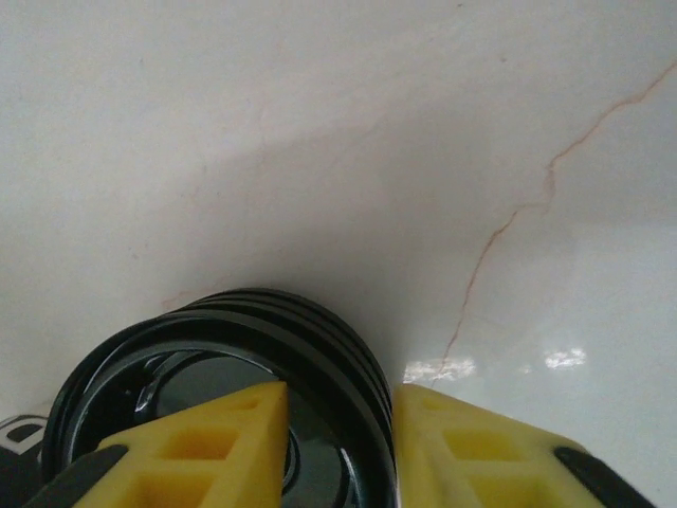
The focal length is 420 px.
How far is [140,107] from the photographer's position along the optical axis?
14.1cm

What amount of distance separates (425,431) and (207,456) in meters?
0.039

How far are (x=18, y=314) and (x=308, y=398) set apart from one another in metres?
0.156

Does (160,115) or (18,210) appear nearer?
(160,115)

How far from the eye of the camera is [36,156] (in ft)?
0.510

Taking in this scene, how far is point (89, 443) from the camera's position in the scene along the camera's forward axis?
11.1 centimetres

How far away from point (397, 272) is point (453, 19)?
0.075 metres

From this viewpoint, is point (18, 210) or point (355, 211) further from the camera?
point (18, 210)

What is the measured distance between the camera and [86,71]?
0.142 metres

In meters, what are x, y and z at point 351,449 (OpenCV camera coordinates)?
(0.003, 0.043, 0.091)

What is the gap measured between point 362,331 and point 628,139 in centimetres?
9.6

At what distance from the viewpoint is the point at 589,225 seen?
0.391 ft

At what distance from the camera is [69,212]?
0.158 meters

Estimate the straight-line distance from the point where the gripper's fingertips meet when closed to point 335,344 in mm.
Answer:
20

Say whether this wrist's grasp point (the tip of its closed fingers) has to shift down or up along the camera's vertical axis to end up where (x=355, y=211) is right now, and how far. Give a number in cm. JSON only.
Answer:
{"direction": "up", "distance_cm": 4.7}

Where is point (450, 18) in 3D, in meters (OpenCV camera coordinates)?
(0.032, -0.065, 0.114)

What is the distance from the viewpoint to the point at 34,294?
172 mm

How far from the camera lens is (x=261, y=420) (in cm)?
7.2

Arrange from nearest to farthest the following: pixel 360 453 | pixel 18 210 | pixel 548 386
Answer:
pixel 360 453
pixel 548 386
pixel 18 210

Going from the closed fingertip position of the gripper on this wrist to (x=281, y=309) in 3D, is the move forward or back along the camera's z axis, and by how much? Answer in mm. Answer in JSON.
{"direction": "forward", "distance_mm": 23}

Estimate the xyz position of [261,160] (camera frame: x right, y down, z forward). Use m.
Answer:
(-0.024, -0.031, 0.136)

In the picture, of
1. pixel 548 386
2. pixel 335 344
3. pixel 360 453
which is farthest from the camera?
pixel 548 386

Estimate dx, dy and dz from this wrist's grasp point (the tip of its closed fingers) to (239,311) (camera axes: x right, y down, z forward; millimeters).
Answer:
(-28, -18, 22)

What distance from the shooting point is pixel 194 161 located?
142 millimetres

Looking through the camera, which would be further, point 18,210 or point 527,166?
point 18,210

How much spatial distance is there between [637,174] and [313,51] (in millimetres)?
98

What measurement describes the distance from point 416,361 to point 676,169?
0.093 meters
